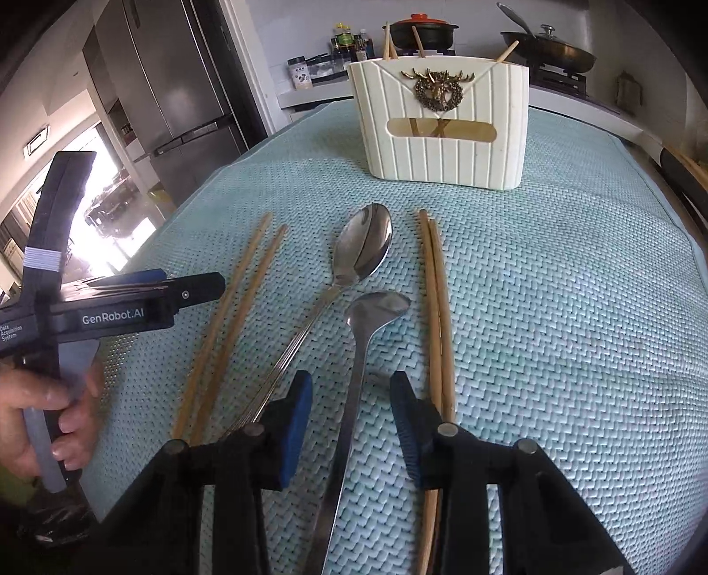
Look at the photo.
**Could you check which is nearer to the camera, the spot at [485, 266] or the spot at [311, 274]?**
The spot at [485, 266].

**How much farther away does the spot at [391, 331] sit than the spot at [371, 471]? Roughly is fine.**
4 cm.

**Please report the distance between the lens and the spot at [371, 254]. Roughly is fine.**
17 cm.

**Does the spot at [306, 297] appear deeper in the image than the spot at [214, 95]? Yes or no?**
No.

